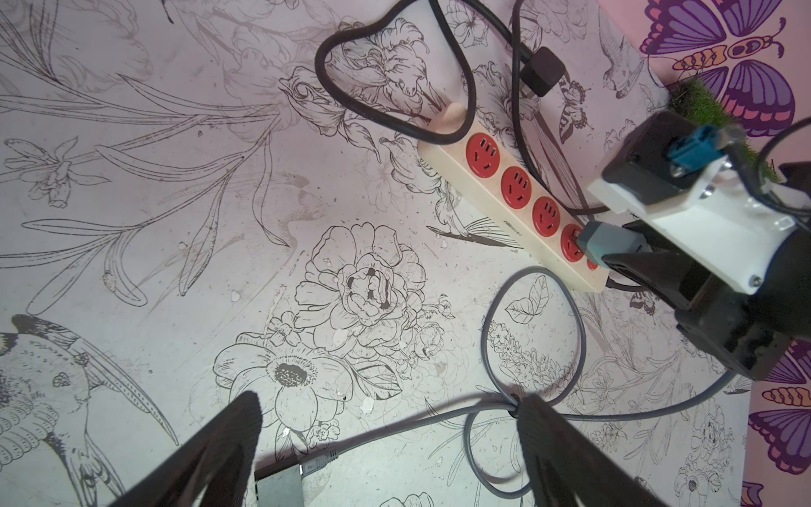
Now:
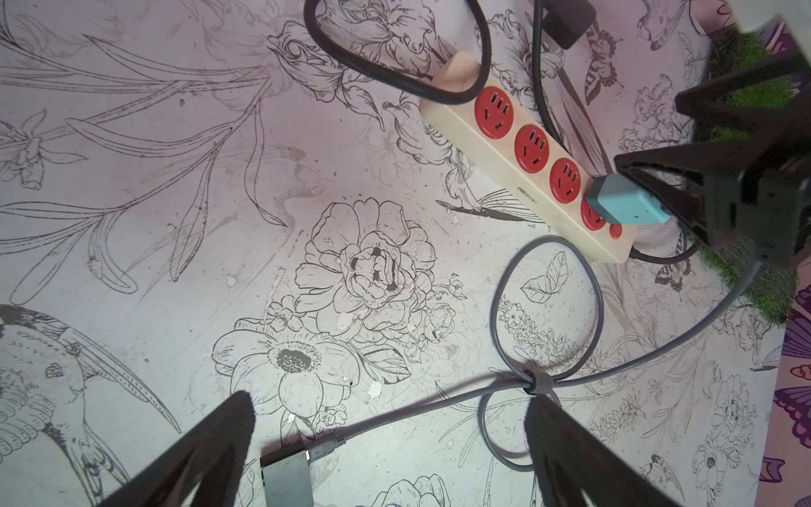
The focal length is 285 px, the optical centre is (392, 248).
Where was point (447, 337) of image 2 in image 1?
[436, 354]
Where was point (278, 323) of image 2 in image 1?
[277, 338]
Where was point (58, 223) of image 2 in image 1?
[78, 239]
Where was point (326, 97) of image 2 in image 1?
[329, 132]
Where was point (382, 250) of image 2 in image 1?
[376, 270]
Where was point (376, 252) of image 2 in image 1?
[371, 273]
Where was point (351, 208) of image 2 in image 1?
[349, 231]
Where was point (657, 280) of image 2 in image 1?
[631, 304]
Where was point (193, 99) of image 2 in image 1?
[210, 131]
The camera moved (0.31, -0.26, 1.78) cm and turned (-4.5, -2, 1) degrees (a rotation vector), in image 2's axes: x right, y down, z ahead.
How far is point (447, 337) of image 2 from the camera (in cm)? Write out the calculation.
Match in image 1: (436, 354)
Lens distortion: small
With the camera's turn undone = (436, 354) rotated by (4.5, 2, -1) degrees = (447, 329)
Parallax in y = 329 - 337 = -8 px, too small to triangulate
Estimated depth ≈ 24.3 cm
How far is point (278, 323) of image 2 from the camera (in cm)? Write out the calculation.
Match in image 1: (277, 338)
Lens distortion: small
With the camera's turn undone = (277, 338) rotated by (4.5, 2, -1) degrees = (292, 315)
Parallax in x = 292 - 278 = 14 px
Pixels from centre = 292 - 392 = -100 px
Depth = (focal length * move right - pixels from centre * move ahead) / parallax = (285 * 0.31 - (-100) * 1.78) / 14 = (88.35 - (-178)) / 14 = 266.35 / 14 = 19.0 cm
